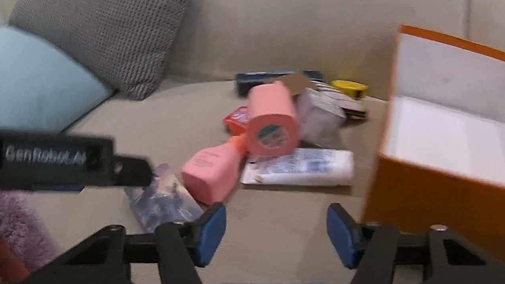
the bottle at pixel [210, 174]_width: 6.5 cm
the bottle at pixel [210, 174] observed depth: 27.8 cm
